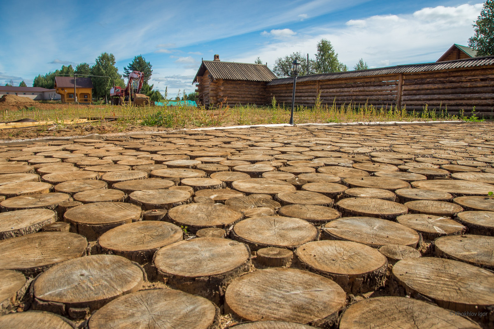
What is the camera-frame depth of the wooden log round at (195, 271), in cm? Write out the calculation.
Edges: (153, 261), (251, 261)
Real size across the view ≈ 35.6 cm
Size in pixels = 251 - 153 = 98 px
Focal length ≈ 290 px
Depth = focal length · real size / size in pixels = 290 · 35.6 / 98 = 105.3 cm
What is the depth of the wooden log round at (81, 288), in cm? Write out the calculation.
Edges: (33, 289), (143, 278)
Real size across the view ≈ 35.4 cm
Size in pixels = √((143 - 33)² + (289 - 278)²) = 111 px
Depth = focal length · real size / size in pixels = 290 · 35.4 / 111 = 92.5 cm
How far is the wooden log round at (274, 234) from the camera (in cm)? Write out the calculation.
Edges: (231, 233), (317, 232)
Real size across the view ≈ 39.1 cm
Size in pixels = √((317 - 231)² + (233 - 232)²) = 86 px
Depth = focal length · real size / size in pixels = 290 · 39.1 / 86 = 131.8 cm
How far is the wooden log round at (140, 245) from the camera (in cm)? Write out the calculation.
Edges: (98, 238), (183, 238)
Real size across the view ≈ 36.2 cm
Size in pixels = 183 - 98 = 85 px
Depth = focal length · real size / size in pixels = 290 · 36.2 / 85 = 123.5 cm
